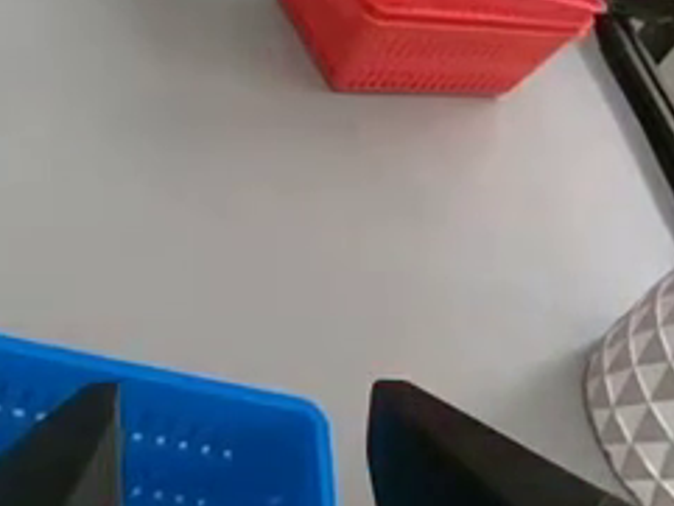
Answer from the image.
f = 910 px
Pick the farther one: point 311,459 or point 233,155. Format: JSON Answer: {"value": "point 233,155"}
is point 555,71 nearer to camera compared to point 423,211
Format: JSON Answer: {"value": false}
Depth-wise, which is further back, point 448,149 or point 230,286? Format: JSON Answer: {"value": "point 448,149"}
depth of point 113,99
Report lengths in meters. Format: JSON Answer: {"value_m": 0.413}
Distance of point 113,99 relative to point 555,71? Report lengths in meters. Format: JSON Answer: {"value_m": 0.309}
